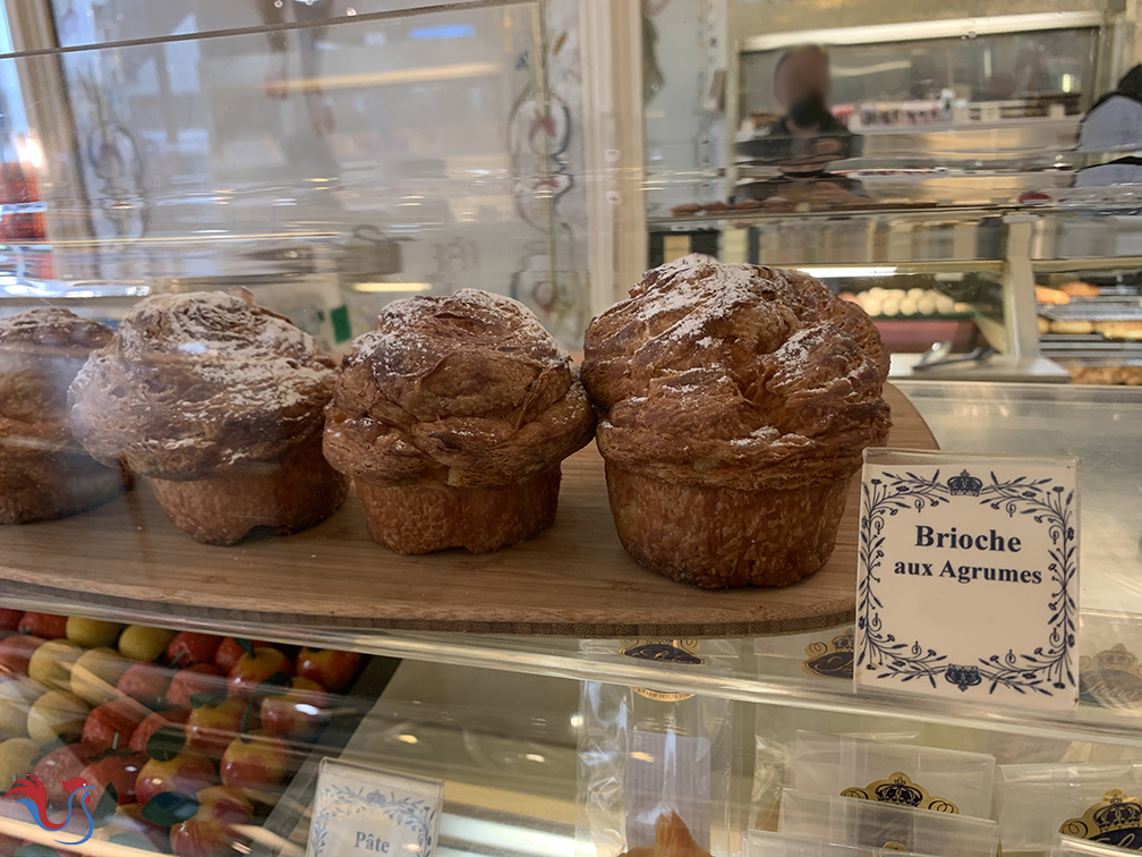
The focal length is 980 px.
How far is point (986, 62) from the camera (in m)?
0.306
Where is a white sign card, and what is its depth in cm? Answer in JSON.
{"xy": [970, 577], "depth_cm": 26.9}
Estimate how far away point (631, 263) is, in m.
0.381
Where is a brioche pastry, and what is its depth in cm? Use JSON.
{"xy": [733, 418], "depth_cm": 31.8}
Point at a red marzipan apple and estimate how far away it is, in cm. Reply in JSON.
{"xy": [173, 775], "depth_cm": 44.1}
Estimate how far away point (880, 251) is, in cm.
33.1
